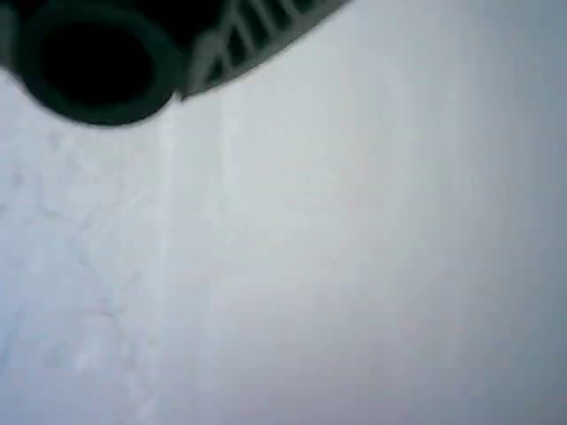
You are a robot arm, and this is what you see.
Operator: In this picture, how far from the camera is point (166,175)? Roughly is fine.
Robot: 25 cm.
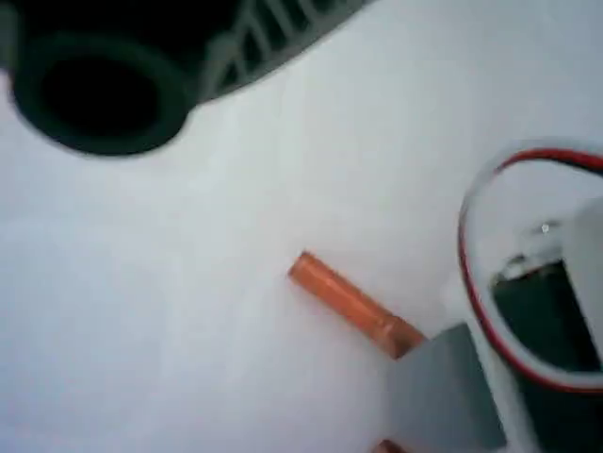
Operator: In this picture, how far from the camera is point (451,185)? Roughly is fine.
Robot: 25 cm.
